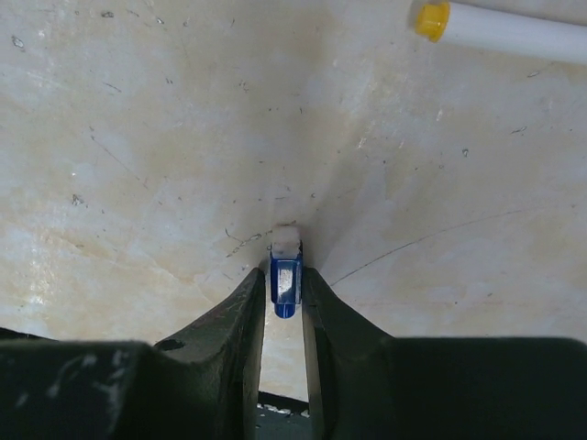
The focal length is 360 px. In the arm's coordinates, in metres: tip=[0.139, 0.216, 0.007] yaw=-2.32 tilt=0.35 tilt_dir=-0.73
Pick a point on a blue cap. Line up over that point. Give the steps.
Blue cap: at (284, 311)
Going straight down, the gripper lands at: (284, 271)
Error right in the picture ~ 0.000 m
Error up in the picture ~ -0.013 m
Picture right, in the arm's axes = (cos(yaw), sin(yaw)) = (cos(-2.32), sin(-2.32)) = (-0.681, -0.732)
Picture up, in the arm's axes = (-sin(yaw), cos(yaw)) = (0.732, -0.681)
Move = error right * picture right + error up * picture up = 0.000 * (-0.681, -0.732) + (-0.013) * (0.732, -0.681) = (-0.010, 0.009) m
Goal = tip + move = (0.139, 0.216) + (-0.010, 0.009) = (0.129, 0.225) m
Length of the move = sqrt((-0.010)**2 + 0.009**2) = 0.013 m
Already lined up (within 0.02 m)? 0.013 < 0.02, so yes
